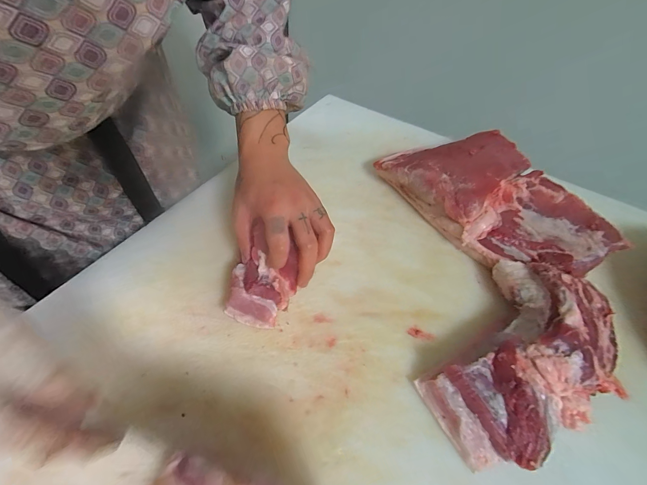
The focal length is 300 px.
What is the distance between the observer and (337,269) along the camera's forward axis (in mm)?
403

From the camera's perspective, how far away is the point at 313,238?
33.3 centimetres

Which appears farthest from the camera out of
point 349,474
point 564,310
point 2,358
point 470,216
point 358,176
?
point 358,176

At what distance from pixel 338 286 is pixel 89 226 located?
38.3 centimetres

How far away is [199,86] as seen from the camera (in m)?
0.990

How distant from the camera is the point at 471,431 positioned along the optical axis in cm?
28.0

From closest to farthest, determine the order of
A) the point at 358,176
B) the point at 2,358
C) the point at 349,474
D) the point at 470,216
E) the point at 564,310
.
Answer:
the point at 2,358 < the point at 349,474 < the point at 564,310 < the point at 470,216 < the point at 358,176

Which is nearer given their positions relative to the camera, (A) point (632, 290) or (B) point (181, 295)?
(B) point (181, 295)

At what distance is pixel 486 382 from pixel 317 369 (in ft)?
0.534

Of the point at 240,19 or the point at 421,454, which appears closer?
the point at 421,454

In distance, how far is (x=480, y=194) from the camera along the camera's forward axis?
1.358 feet

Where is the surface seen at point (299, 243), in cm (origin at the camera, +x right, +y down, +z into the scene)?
(-2.6, 0.1, 33.1)

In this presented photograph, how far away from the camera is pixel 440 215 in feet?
1.447

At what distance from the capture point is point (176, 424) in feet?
0.909

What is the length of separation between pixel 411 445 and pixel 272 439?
0.418 ft

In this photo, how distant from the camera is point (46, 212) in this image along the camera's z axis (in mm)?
390

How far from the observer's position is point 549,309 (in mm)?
329

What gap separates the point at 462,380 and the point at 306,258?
0.634 ft

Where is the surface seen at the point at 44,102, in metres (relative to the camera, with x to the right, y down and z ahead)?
(-0.185, -0.093, 0.198)

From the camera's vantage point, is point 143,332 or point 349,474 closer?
point 349,474

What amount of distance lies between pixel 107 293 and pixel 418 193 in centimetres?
43.4

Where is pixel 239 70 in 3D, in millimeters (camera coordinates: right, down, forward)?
(-87, -179, 313)

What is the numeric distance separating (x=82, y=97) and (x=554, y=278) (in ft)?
1.551
